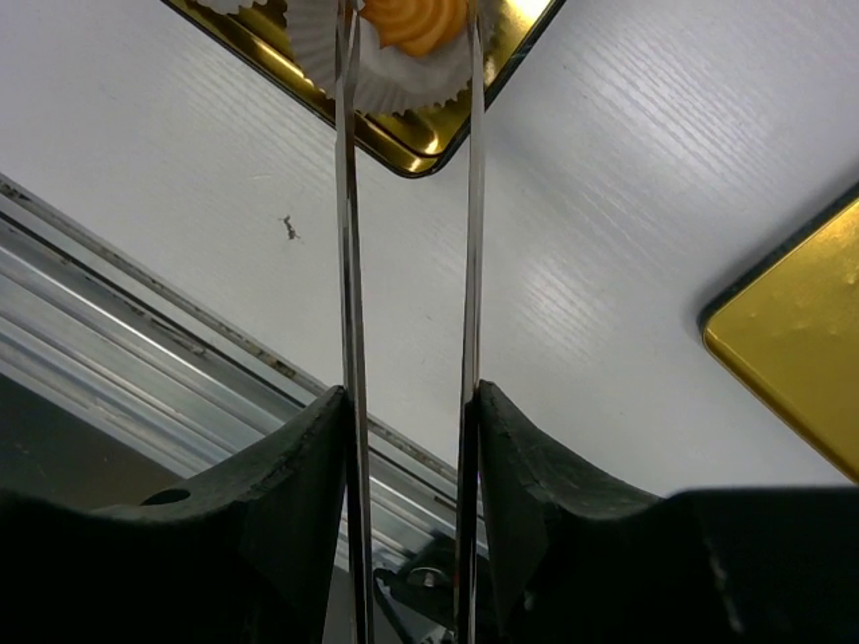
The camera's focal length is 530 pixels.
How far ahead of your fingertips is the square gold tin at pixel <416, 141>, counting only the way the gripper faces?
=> Approx. 10.5 centimetres
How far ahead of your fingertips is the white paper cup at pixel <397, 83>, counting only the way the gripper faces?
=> Approx. 12.2 centimetres
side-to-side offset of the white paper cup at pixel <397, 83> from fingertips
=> Left: 0.7 centimetres
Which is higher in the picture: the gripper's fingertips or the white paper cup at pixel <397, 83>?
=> The white paper cup at pixel <397, 83>
